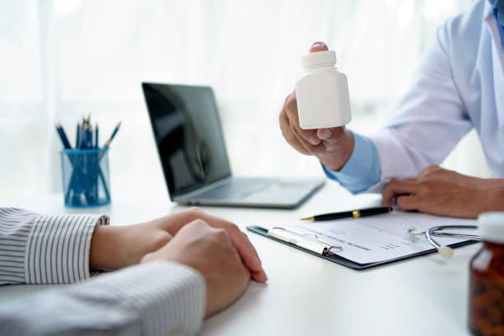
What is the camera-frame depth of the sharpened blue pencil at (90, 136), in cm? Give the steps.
Opposite edges: (89, 124), (90, 148)
True span across the view ≈ 5.5 cm
Apparent span = √((90 − 89)² + (148 − 124)²) = 24 px
Focal length ≈ 420 px
Distance from the camera = focal length × true span / apparent span = 420 × 5.5 / 24 = 96.2 cm
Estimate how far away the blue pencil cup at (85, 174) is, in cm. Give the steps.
Opposite edges: (84, 149), (84, 208)
True span across the view ≈ 13.4 cm
Apparent span = 208 − 149 = 59 px
Distance from the camera = focal length × true span / apparent span = 420 × 13.4 / 59 = 95.4 cm
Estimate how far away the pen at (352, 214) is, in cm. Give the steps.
Opposite edges: (301, 220), (392, 208)
True span across the view ≈ 17.0 cm
Apparent span = √((392 − 301)² + (220 − 208)²) = 92 px
Distance from the camera = focal length × true span / apparent span = 420 × 17.0 / 92 = 77.6 cm
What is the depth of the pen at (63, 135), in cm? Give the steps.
Opposite edges: (57, 124), (68, 149)
True span across the view ≈ 6.3 cm
Apparent span = √((68 − 57)² + (149 − 124)²) = 27 px
Distance from the camera = focal length × true span / apparent span = 420 × 6.3 / 27 = 98.0 cm
